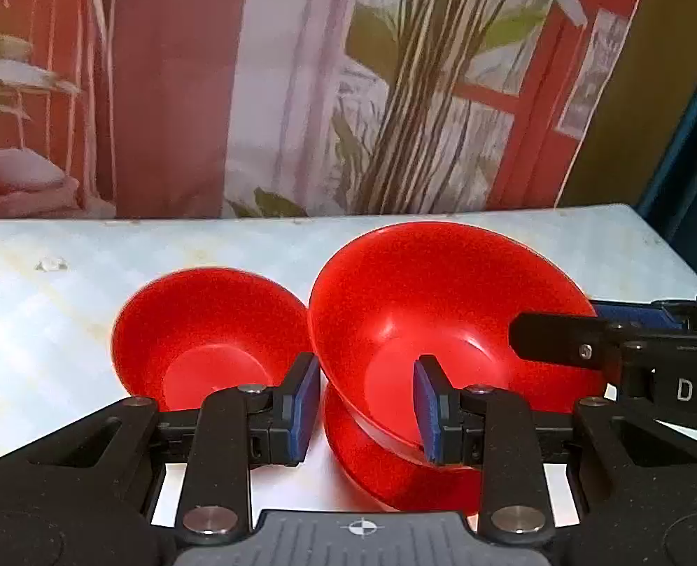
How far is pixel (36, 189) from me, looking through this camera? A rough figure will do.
44 cm

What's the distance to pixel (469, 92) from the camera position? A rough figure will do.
48 cm

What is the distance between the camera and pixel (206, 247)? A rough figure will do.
41 cm

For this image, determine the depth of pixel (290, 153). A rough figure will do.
49 cm

